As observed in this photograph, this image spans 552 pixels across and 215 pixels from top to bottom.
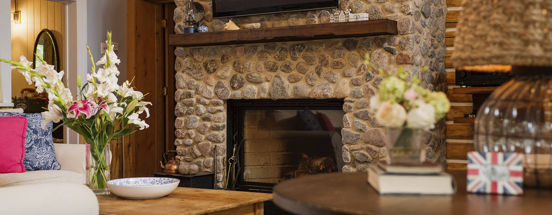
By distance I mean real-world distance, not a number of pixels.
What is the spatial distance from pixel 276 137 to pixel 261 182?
40 centimetres

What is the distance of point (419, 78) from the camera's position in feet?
12.9

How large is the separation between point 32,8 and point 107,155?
4738 millimetres

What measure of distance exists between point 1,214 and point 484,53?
3.66 ft

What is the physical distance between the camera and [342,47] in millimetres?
3990

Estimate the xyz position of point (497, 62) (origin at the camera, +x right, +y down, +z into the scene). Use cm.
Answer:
(51, -10, 126)

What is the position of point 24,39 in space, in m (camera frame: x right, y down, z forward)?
(-3.02, -0.82, 6.62)

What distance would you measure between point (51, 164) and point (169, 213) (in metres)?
1.92

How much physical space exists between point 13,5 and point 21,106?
1.62m

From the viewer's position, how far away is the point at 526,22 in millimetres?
1224

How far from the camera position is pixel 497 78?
153 inches

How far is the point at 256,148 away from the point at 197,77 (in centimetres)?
79

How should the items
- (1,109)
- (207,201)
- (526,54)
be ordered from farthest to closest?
(1,109), (207,201), (526,54)

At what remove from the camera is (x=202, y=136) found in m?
4.66

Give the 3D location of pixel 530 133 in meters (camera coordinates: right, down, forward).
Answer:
(0.60, 0.06, 1.30)

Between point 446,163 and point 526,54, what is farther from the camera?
point 446,163

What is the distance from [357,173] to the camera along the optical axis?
1.66 metres

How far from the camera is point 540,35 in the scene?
1217mm

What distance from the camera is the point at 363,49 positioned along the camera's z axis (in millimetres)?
3904

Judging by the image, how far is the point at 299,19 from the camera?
4156mm

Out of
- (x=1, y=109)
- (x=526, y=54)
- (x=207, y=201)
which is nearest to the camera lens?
(x=526, y=54)

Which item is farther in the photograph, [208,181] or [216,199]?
[208,181]

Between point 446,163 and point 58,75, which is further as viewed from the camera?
point 446,163
